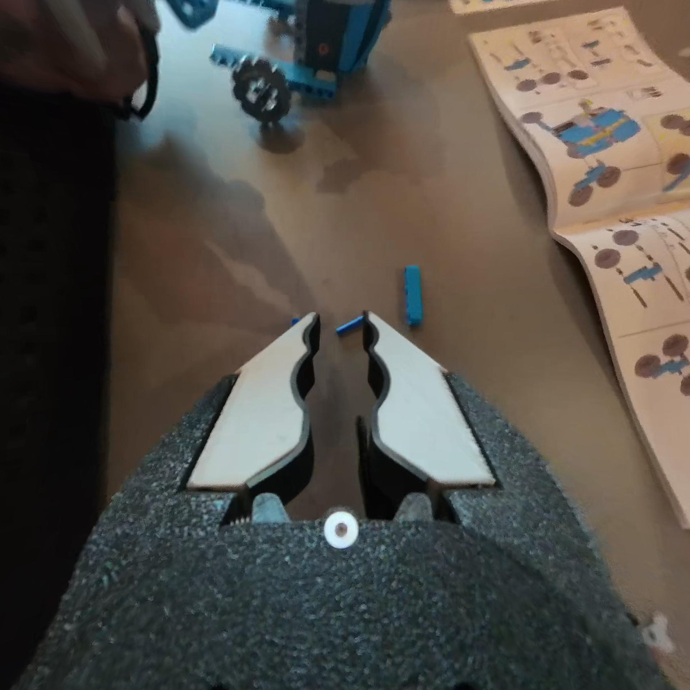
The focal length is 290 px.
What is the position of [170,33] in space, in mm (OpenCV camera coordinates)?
(-145, -260, 242)

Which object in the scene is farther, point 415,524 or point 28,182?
point 28,182

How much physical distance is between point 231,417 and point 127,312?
160 mm

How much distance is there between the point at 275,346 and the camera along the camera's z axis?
107mm

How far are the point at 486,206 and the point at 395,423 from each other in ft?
0.629

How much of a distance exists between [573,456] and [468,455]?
0.144 meters

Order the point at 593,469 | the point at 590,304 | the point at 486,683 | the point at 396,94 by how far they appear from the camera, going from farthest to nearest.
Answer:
the point at 396,94
the point at 590,304
the point at 593,469
the point at 486,683

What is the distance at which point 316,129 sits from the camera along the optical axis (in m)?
0.219

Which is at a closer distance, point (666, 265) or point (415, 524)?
point (415, 524)

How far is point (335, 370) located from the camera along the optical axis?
0.584 feet

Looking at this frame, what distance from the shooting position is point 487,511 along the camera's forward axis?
0.190 ft

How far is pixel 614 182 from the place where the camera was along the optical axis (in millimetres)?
188

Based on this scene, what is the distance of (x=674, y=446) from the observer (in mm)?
162

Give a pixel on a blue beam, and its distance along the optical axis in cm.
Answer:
[414,295], 18.1 cm

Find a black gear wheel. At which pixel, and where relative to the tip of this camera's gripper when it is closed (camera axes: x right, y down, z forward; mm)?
[261, 91], offset (-56, -157, 45)

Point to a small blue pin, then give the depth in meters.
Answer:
(349, 325), 0.179 meters

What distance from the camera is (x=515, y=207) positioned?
201 millimetres

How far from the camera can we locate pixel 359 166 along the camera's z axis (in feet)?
0.692

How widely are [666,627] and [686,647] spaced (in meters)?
0.013

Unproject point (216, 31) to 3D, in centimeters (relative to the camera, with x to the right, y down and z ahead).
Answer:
(-10.7, -26.1, 24.1)
